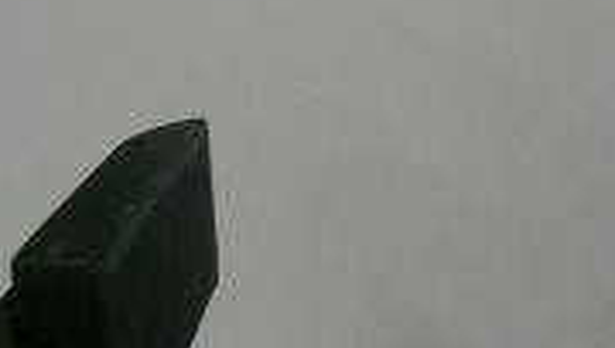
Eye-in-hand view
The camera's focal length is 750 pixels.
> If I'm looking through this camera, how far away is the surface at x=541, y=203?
0.186 m
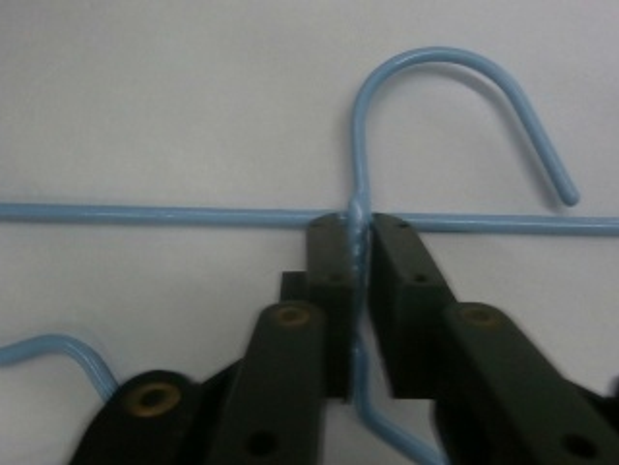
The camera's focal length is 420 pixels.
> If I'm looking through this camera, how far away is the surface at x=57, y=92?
0.128 m
